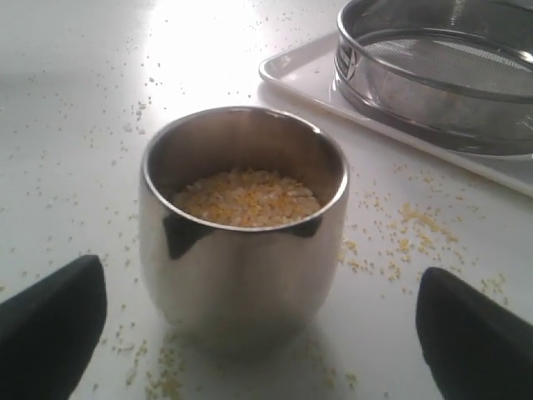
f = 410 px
Seen from the camera, does the white tray at (302, 71) appear farther or closer than the smooth round steel cup at (239, 289)?
Answer:
Farther
which way sideways does the white tray at (302, 71) need to go in the picture to line up with the gripper?
Answer:
Left
To be placed on the smooth round steel cup at (239, 289), does the white tray at (302, 71) have to go down or up in the frame?
Answer:
Down
